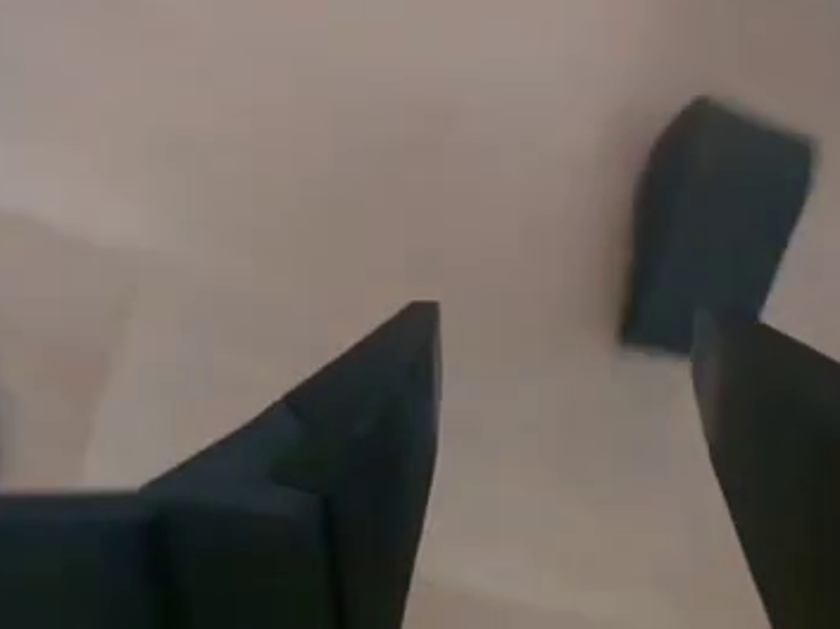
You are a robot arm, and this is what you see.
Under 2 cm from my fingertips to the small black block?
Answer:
no
